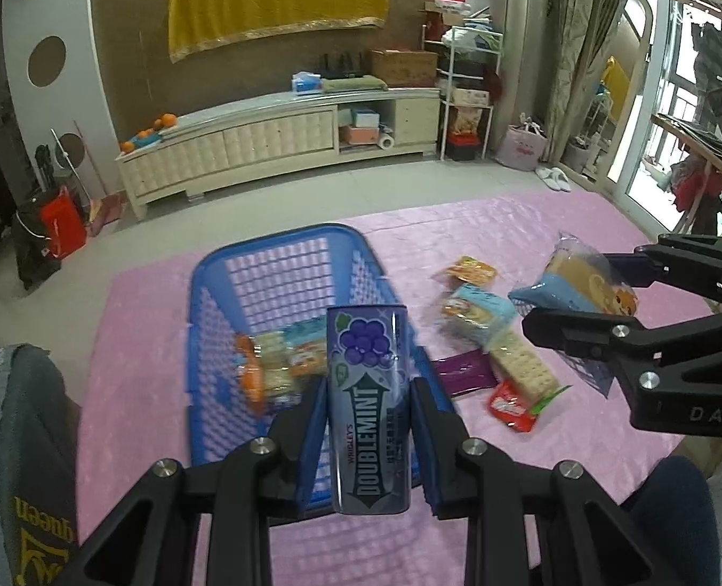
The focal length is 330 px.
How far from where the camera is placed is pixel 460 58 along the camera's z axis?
1357 mm

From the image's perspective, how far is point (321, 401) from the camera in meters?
0.101

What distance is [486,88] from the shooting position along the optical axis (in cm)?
147.2

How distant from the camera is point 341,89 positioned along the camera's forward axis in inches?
54.93

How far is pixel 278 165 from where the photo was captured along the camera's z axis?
1542 mm

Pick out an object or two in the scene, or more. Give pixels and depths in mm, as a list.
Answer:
- purple Doublemint tin (367, 409): 105 mm
- blue packet (479, 308): 373 mm
- orange-and-blue snack pack (251, 376): 305 mm
- red wrapper (511, 409): 317 mm
- pink quilt (520, 218): 584 mm
- purple bar (462, 375): 348 mm

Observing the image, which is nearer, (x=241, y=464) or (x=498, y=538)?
(x=498, y=538)

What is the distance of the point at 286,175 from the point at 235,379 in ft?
5.027

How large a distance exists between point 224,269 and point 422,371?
0.229 metres

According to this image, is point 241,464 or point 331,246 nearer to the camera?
point 241,464

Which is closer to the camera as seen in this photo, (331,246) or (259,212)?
(331,246)

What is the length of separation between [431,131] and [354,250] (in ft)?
5.432

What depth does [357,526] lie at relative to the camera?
24.3 cm

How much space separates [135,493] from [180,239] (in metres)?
1.479

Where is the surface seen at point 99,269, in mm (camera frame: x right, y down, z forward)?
(-1249, -120, 1187)

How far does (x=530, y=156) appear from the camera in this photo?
167.2 centimetres

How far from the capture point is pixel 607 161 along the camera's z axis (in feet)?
4.797

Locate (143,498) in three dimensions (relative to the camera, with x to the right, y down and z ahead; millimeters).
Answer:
(-49, 45, 50)
